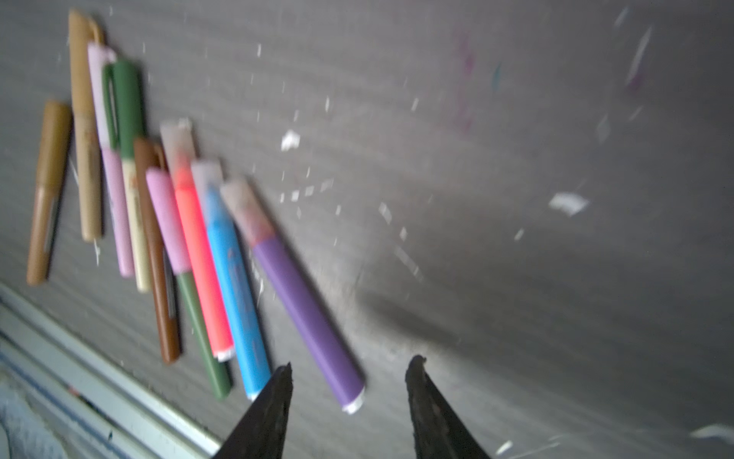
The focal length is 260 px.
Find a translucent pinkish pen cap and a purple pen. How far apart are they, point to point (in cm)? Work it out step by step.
Translucent pinkish pen cap: pixel (238, 195), depth ≈ 14.8 cm
Purple pen: pixel (327, 349), depth ≈ 13.6 cm
Difference across the image ≈ 9.4 cm
Depth difference = 14.8 − 13.6 = 1.2 cm
Straight-line distance = √(difference across the image² + depth difference²) = √(9.4² + 1.2²) = 9.5 cm
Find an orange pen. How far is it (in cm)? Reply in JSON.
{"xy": [177, 137], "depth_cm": 15.1}
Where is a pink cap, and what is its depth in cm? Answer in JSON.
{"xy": [159, 179], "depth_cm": 15.2}
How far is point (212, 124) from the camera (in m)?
0.155
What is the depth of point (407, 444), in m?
0.140
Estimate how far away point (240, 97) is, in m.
0.148
